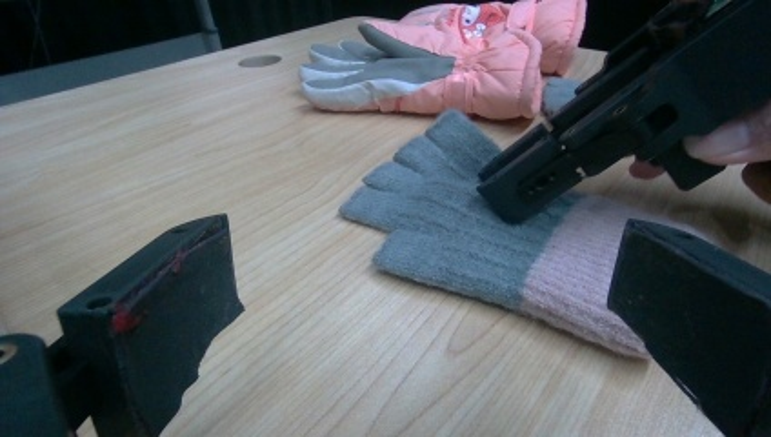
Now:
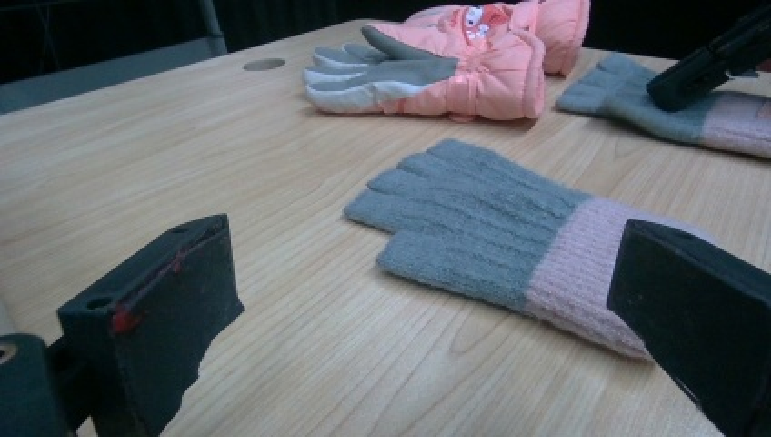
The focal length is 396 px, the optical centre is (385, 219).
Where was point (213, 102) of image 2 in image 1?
[208, 99]
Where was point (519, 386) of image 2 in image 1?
[516, 385]
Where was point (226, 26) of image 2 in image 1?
[220, 22]
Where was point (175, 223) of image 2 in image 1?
[172, 221]
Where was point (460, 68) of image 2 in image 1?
[458, 66]
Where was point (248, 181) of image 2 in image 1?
[243, 178]
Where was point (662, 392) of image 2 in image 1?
[658, 391]
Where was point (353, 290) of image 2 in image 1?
[350, 288]
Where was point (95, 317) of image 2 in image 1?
on the gripper
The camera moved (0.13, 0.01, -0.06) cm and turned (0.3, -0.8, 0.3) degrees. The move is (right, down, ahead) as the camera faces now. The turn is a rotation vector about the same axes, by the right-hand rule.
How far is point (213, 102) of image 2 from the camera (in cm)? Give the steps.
Same point in image 1: (208, 99)
Lens distortion: small
Without the rotation = (208, 99) rotated by (-0.3, 0.8, -0.3) degrees = (214, 103)
Parallax in x = 214 - 213 = 1 px, too small to triangulate
Depth ≈ 37.3 cm
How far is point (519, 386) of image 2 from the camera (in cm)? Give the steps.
Same point in image 1: (516, 385)
Lens distortion: small
Without the rotation = (516, 385) rotated by (-0.3, 0.8, -0.3) degrees = (523, 388)
Parallax in x = 523 - 519 = 4 px, too small to triangulate
Depth ≈ 13.5 cm
